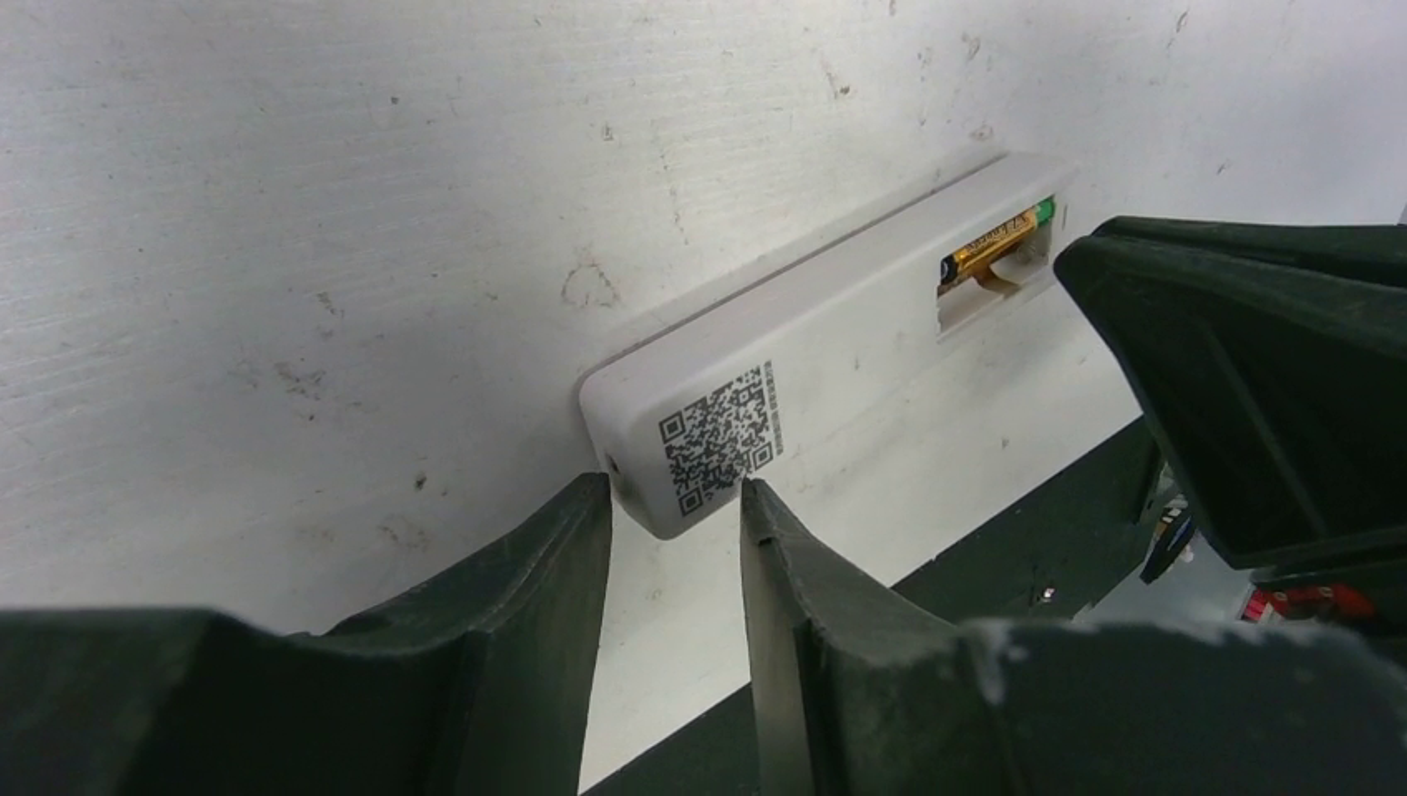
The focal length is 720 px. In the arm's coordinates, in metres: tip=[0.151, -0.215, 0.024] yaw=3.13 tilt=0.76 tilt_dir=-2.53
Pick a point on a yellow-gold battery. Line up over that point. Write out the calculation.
Yellow-gold battery: at (1017, 228)
Where the gripper would land: (674, 488)
Error right in the image ≈ 0.107 m
Error up in the image ≈ 0.040 m
Image right, in the arm's axes = (cos(yaw), sin(yaw)) = (cos(3.13), sin(3.13)) = (-1.000, 0.012)
Image up, in the arm's axes = (-sin(yaw), cos(yaw)) = (-0.012, -1.000)
Move = error right * image right + error up * image up = 0.107 * (-1.000, 0.012) + 0.040 * (-0.012, -1.000) = (-0.107, -0.039) m
Target = tip + move = (0.151, -0.215) + (-0.107, -0.039) = (0.044, -0.254) m
Distance to move = sqrt((-0.107)^2 + (-0.039)^2) = 0.114 m
Lined up already (within 0.02 m)? 0.114 >= 0.02, so no
